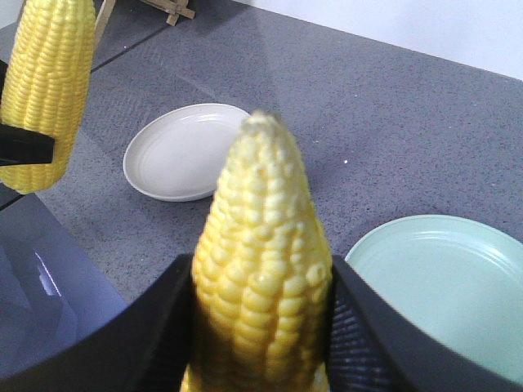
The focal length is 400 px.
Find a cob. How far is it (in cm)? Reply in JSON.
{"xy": [262, 277], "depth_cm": 9.0}
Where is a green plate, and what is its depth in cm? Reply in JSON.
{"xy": [447, 271], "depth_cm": 39.8}
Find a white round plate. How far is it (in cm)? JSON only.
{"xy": [175, 157], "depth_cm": 59.2}
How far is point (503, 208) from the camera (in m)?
0.44
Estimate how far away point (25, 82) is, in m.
0.25
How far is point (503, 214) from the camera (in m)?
0.44
